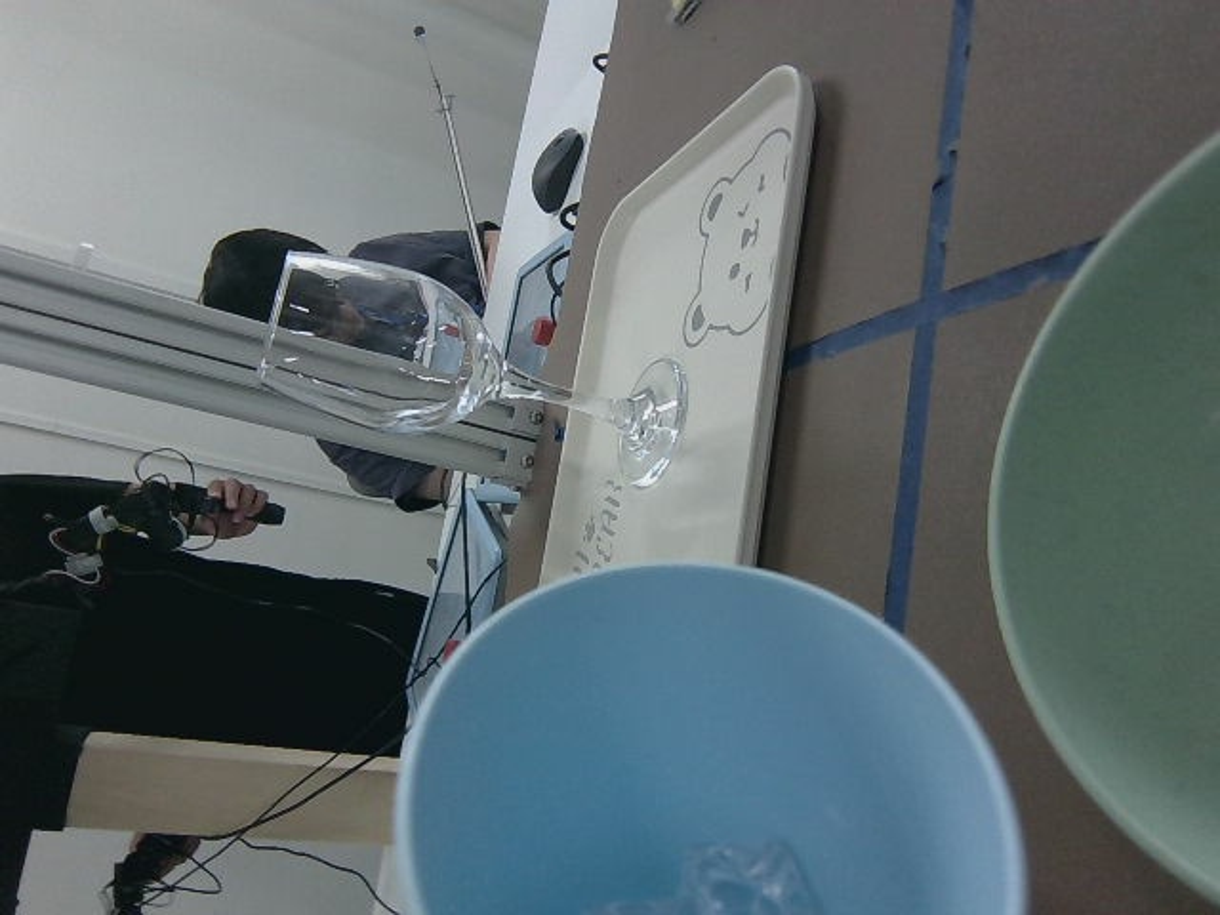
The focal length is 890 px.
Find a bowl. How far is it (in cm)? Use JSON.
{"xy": [569, 782], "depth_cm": 18.2}
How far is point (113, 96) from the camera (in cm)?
230.3
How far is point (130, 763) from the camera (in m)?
1.05
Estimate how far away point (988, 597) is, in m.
0.25
